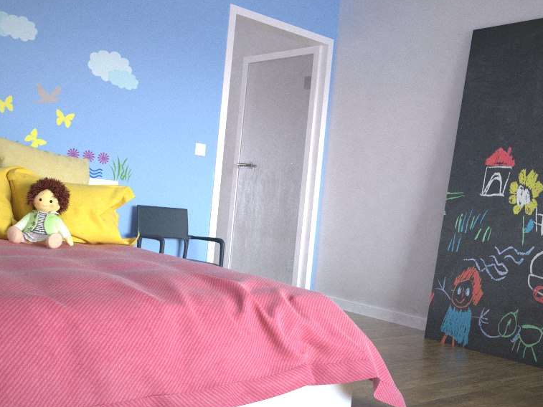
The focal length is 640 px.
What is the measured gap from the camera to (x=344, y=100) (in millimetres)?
5050

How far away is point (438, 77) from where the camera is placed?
4.38m

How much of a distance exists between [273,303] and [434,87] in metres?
2.78

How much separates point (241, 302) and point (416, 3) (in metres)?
3.28

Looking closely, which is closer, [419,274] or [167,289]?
[167,289]

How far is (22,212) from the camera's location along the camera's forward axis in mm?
3037

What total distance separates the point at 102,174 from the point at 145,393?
2438 mm

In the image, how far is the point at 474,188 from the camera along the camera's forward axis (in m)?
3.95

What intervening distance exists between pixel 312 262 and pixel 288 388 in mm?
3174

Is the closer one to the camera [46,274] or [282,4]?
[46,274]

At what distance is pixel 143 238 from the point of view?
13.6 feet

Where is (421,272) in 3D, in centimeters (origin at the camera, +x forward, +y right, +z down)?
(436, 103, 48)

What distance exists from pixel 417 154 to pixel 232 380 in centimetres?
296

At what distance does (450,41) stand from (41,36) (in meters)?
2.62

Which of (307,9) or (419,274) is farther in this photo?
(307,9)

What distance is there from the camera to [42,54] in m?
3.67

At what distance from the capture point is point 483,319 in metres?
3.74

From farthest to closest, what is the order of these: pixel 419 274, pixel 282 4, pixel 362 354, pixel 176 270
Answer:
pixel 282 4
pixel 419 274
pixel 176 270
pixel 362 354

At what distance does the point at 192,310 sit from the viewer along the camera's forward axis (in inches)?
75.8

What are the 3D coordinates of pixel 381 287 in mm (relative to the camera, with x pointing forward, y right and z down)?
(4618, 801, 616)

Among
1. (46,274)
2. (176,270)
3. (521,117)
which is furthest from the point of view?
(521,117)

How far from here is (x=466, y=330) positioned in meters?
3.81

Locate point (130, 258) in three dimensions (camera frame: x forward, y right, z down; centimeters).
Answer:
(272, -61, 24)
